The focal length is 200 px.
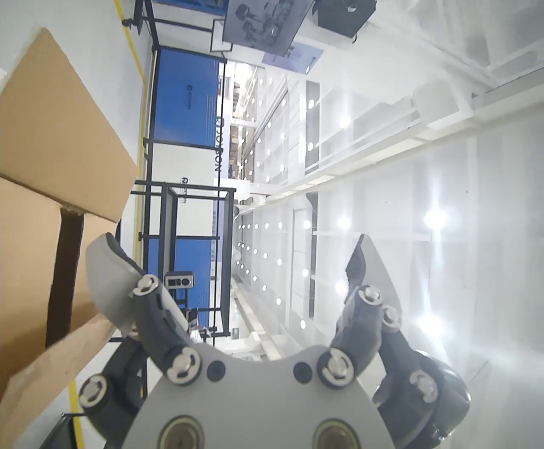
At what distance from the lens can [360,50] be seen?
2828 mm

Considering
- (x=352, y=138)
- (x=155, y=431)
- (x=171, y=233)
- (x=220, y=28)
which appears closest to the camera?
(x=155, y=431)

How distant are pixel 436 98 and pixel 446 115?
0.360 metres

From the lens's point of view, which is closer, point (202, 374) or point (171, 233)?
point (202, 374)

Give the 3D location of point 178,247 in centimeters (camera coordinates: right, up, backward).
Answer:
(-121.9, -28.8, -304.5)

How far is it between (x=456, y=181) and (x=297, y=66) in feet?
11.168

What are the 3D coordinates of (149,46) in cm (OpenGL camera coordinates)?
(-153.1, 253.4, -264.8)

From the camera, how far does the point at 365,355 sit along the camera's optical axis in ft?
0.204

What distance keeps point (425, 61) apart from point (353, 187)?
2.459 m

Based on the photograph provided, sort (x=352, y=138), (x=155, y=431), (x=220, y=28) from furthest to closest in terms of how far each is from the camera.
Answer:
1. (x=352, y=138)
2. (x=220, y=28)
3. (x=155, y=431)

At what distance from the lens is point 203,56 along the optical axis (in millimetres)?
3014

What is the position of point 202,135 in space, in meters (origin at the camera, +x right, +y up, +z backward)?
(-0.892, 1.427, -3.109)

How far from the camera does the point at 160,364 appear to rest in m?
0.062

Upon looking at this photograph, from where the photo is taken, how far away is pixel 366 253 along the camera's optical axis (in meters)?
0.108

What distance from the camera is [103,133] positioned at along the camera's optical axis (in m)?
0.256

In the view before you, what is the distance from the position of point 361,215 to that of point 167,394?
499.8 cm

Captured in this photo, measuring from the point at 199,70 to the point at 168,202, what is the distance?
3.012m

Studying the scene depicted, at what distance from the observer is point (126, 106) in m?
2.166

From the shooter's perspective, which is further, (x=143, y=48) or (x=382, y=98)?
(x=382, y=98)

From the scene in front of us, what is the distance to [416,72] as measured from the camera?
3001 mm

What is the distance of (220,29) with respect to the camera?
2.319m

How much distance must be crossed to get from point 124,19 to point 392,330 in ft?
10.037

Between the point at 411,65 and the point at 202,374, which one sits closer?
the point at 202,374
